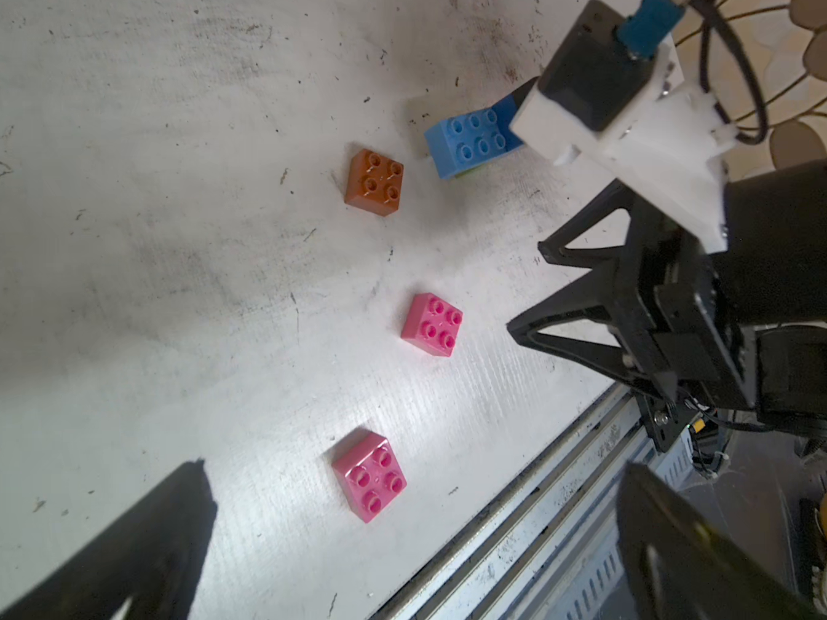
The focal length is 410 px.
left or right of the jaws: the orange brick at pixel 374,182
Left

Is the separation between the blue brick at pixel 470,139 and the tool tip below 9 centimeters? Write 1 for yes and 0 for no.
0

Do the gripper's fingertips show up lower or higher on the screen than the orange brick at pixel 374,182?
Lower

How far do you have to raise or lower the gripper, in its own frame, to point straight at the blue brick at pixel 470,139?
Up by 2.9 centimeters

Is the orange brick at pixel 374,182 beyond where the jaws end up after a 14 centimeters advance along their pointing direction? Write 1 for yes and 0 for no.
1

